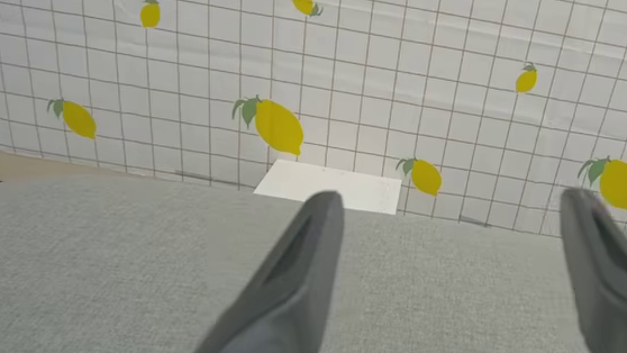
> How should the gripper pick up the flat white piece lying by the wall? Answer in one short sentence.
Grip it gently by an edge, since it looks thin and lies flat on the surface.
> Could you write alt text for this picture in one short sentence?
Two gripper fingers over a plain surface with a flat white piece lying near a patterned backdrop.
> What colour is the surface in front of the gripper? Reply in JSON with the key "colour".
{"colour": "grey"}
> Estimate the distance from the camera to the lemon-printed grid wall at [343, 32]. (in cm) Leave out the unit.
84
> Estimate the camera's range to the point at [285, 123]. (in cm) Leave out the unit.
94
